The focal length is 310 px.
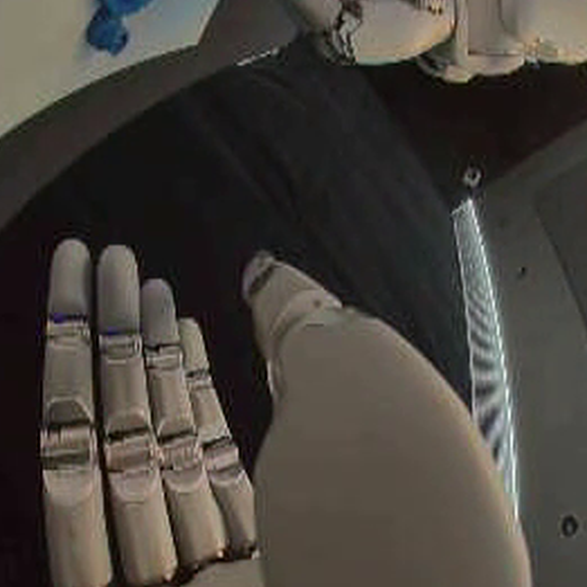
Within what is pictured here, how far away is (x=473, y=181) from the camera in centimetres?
267.1

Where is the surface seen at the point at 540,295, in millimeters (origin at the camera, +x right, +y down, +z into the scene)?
(1710, -82, 1726)

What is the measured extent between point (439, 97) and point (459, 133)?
12.73 inches

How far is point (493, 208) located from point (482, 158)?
395 mm

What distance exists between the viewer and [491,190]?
8.437 ft

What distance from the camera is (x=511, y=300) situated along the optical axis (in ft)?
6.311

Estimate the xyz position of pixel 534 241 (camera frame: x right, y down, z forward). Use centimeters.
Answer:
(183.8, -41.6, 194.7)

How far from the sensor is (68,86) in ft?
0.497

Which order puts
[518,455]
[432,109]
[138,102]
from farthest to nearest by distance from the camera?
[432,109], [518,455], [138,102]

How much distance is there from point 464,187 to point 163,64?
3.145 metres

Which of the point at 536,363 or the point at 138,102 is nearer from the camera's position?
the point at 138,102

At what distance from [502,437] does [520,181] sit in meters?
1.878

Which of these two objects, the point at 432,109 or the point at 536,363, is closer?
the point at 536,363

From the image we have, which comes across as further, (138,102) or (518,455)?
(518,455)

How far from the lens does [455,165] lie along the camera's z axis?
264.4 centimetres

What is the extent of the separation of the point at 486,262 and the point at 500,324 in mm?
541

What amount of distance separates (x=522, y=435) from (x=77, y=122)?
207.9cm

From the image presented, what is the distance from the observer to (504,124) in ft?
7.464

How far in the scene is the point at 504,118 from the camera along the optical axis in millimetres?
2243

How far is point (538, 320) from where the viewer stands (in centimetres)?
166.9

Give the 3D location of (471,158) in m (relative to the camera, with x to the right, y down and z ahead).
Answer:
(1.648, -1.086, 2.557)

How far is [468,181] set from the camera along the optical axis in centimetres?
268.7

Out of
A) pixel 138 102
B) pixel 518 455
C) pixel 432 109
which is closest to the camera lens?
pixel 138 102
